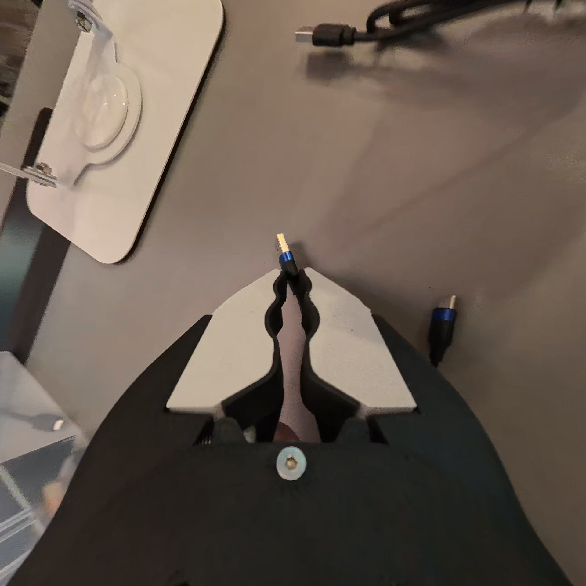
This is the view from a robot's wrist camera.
Input: Can you tell me which is farther away, the spot at pixel x=407, y=188 or the spot at pixel x=70, y=367?
Output: The spot at pixel x=70, y=367.
Input: When you look at this photo, can you tell me which of the two, the spot at pixel x=507, y=397 or the spot at pixel x=12, y=492, is positioned farther away from the camera that took it?
Output: The spot at pixel x=12, y=492.
Input: Less than 5 centimetres from the camera: is that where the spot at pixel x=520, y=208 is?
Output: Nope.
Input: Find the distance between the spot at pixel x=407, y=188 and the spot at pixel x=520, y=208. Roughly is fine. Write numbers in words.
Output: Five centimetres.
